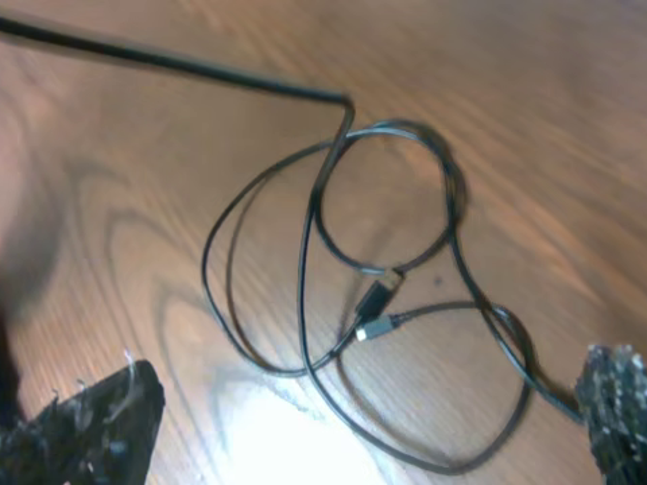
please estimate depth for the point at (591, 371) The depth is 8.7 cm.
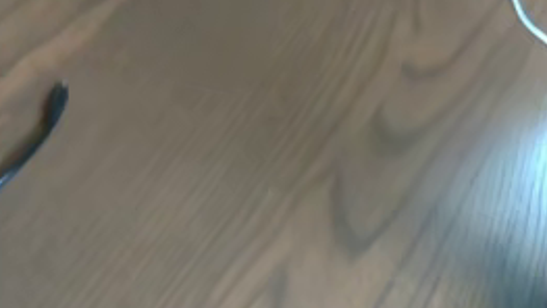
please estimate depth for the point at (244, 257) The depth is 40.3 cm.
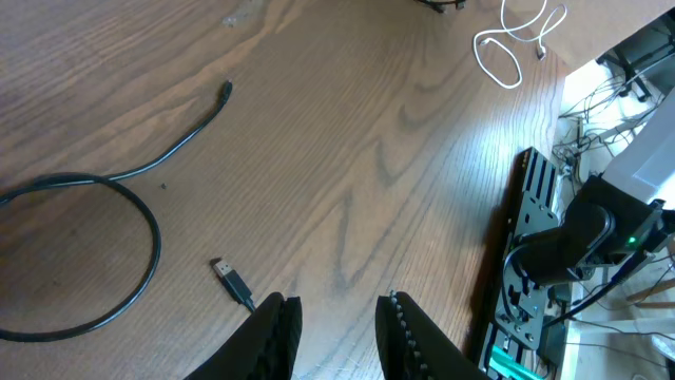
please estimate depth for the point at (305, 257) The depth is 33.1 cm.
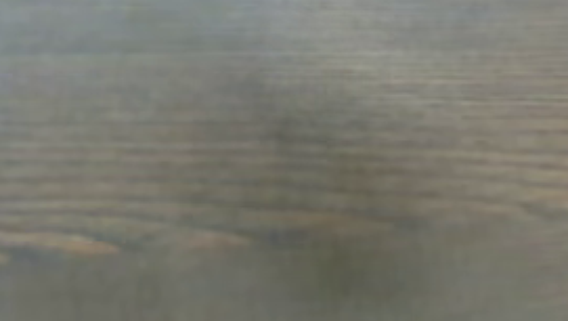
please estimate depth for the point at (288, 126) The depth is 44.6 cm.
